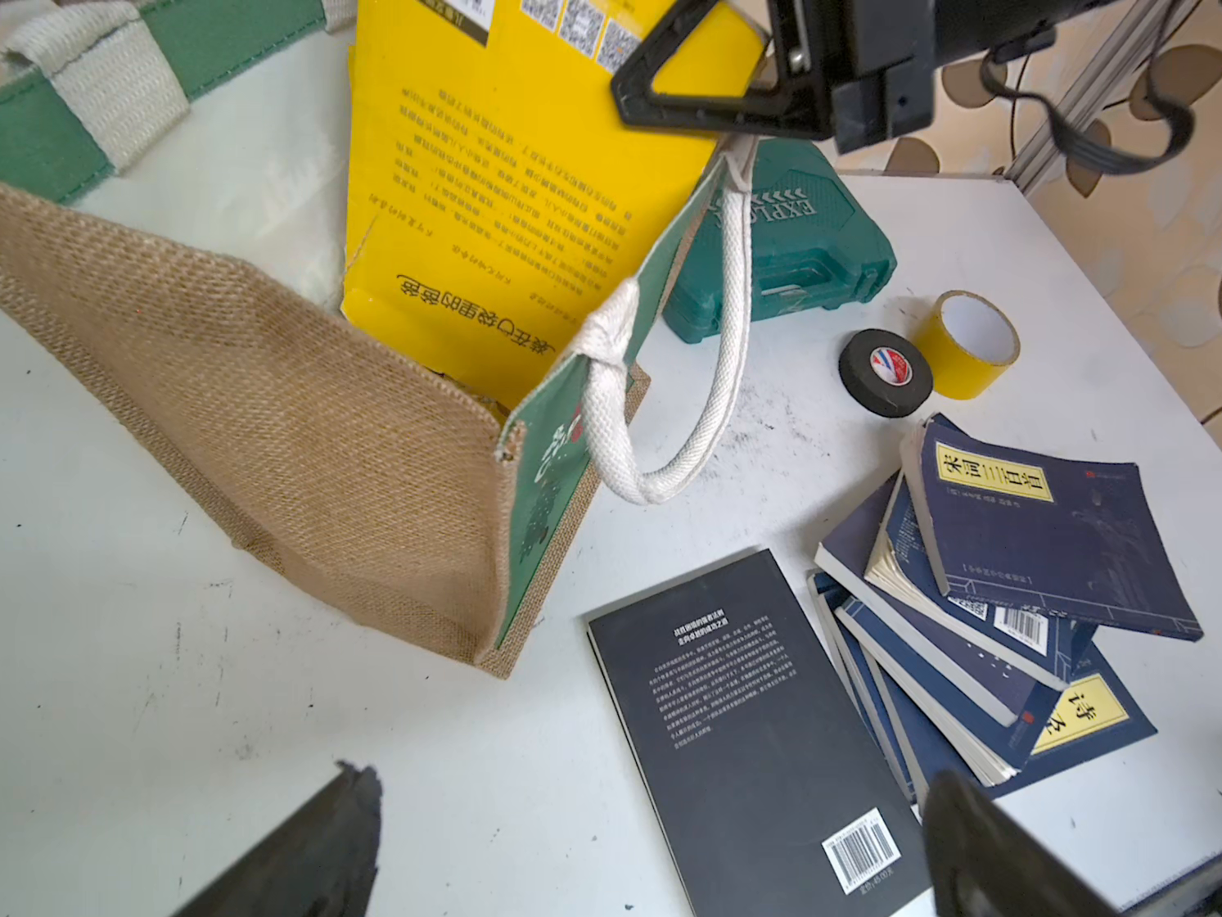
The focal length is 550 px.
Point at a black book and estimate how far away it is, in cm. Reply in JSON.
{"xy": [788, 824], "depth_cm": 32.3}
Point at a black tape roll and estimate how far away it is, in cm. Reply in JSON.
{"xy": [886, 377], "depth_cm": 50.6}
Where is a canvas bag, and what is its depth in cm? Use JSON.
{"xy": [412, 506], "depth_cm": 17.4}
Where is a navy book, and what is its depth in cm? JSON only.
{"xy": [1039, 530], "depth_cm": 38.7}
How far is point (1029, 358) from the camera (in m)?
0.593
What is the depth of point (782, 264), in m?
0.508
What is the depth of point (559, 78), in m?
0.227
